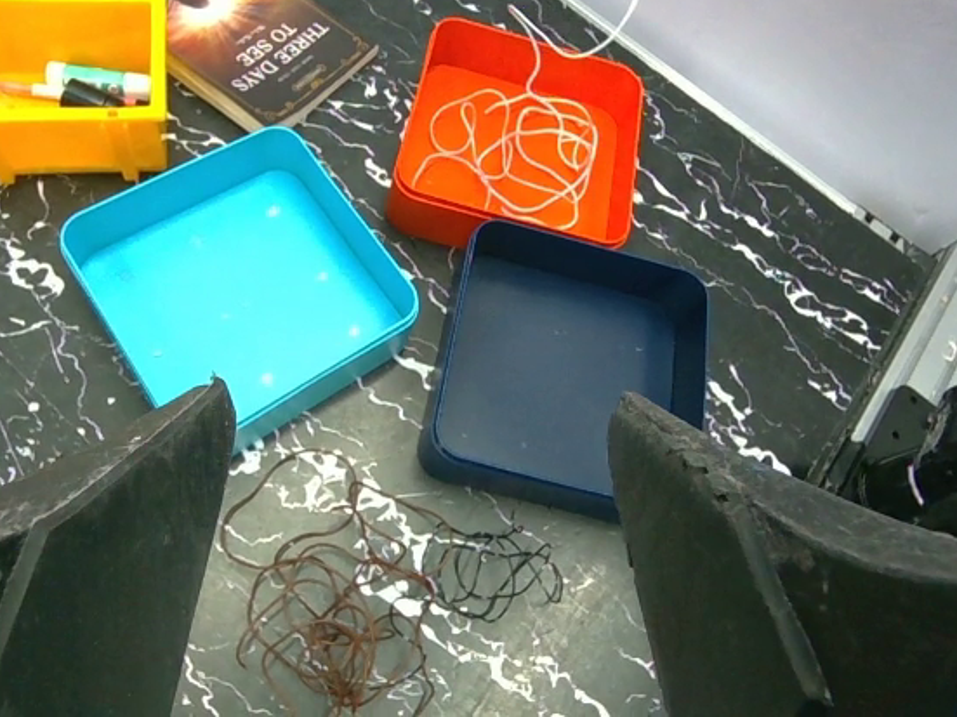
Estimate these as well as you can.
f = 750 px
| estimated width of the light blue tray seen at (237, 273) | 18.9 cm |
| nearer to lens (the orange tray seen at (478, 58) / the light blue tray seen at (237, 273)) | the light blue tray |
